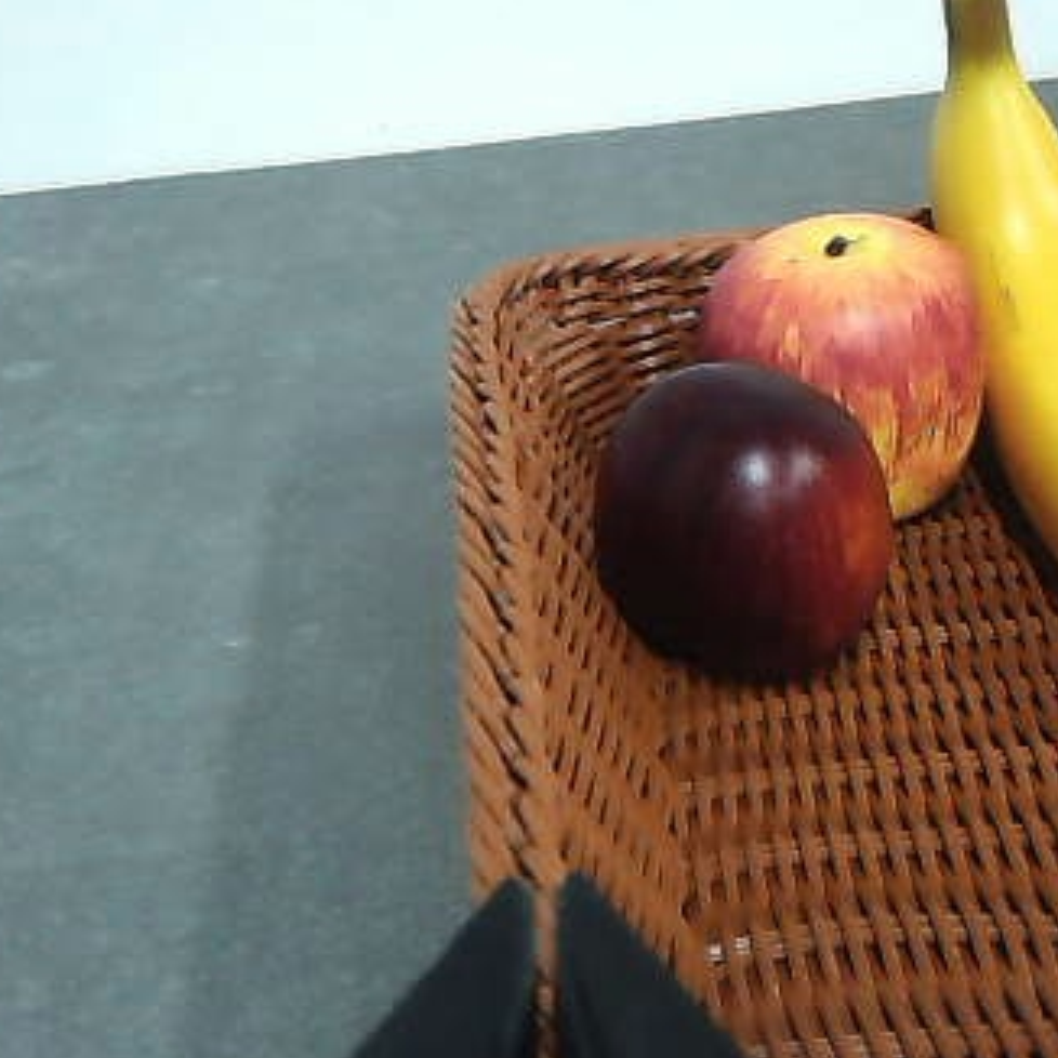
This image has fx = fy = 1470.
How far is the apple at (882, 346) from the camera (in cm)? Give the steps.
Physical size ≈ 7.0 cm
Edges: (752, 240), (978, 425)
Size in the image = √((978 − 752)² + (425 − 240)²) = 292 px
Distance from the camera = focal length × physical size / size in the image = 1470 × 7.0 / 292 = 35.2 cm
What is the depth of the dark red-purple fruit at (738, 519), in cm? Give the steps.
Physical size ≈ 6.5 cm
Edges: (598, 473), (887, 569)
Size in the image = √((887 − 598)² + (569 − 473)²) = 305 px
Distance from the camera = focal length × physical size / size in the image = 1470 × 6.5 / 305 = 31.3 cm
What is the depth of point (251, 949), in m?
0.283
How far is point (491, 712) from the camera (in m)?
0.239
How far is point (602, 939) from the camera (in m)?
0.108
